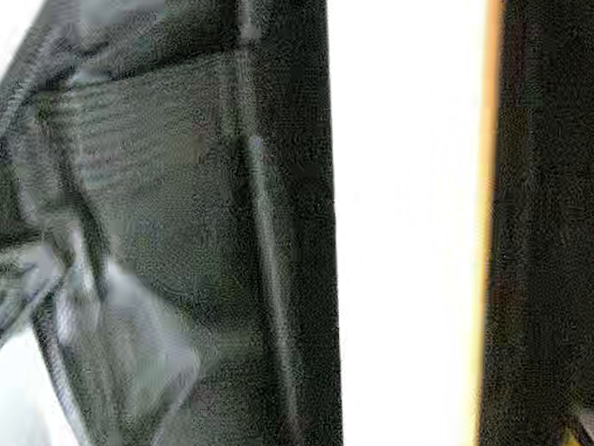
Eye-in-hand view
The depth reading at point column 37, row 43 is 13.9 cm.
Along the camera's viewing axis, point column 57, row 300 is 20.1 cm out.
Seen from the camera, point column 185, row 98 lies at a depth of 18.7 cm.
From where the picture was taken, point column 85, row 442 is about 19.9 cm away.
